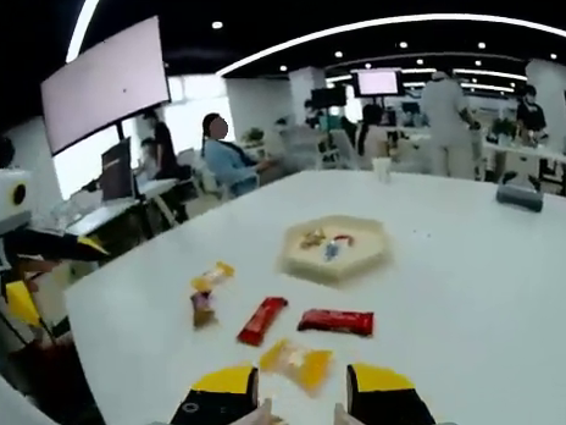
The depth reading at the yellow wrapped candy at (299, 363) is 0.23 m.
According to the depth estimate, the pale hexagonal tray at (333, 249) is 0.45 m from the camera.
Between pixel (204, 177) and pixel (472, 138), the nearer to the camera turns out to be pixel (472, 138).
